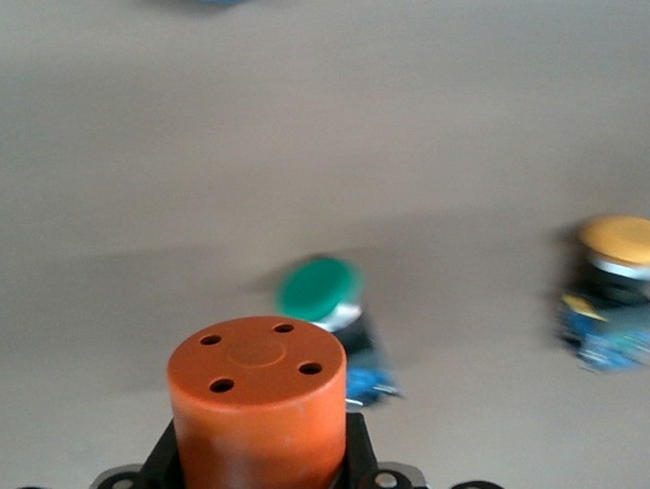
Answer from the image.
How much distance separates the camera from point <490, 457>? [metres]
0.330 metres.
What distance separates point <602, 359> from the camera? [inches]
10.4 inches.
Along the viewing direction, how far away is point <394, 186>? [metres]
0.234 metres.
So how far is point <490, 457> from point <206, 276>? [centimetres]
22.8 centimetres.
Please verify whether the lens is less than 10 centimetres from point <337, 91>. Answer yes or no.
No.
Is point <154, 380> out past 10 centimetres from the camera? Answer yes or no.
Yes.
